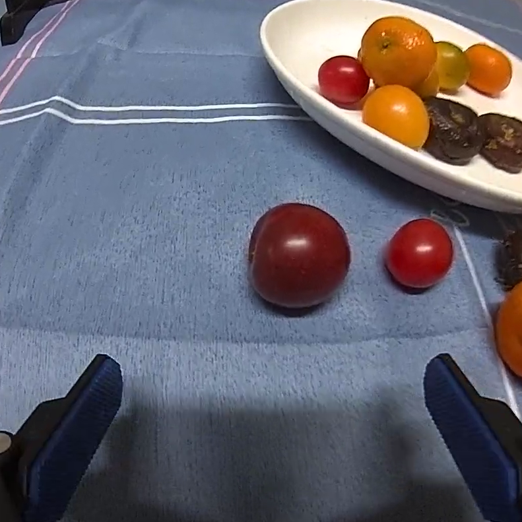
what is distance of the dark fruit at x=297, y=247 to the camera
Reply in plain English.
The dark fruit at x=297, y=247 is at a depth of 5.3 in.

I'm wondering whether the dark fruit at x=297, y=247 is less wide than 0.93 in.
no

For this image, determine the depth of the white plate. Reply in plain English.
The white plate is at a depth of 10.6 in.

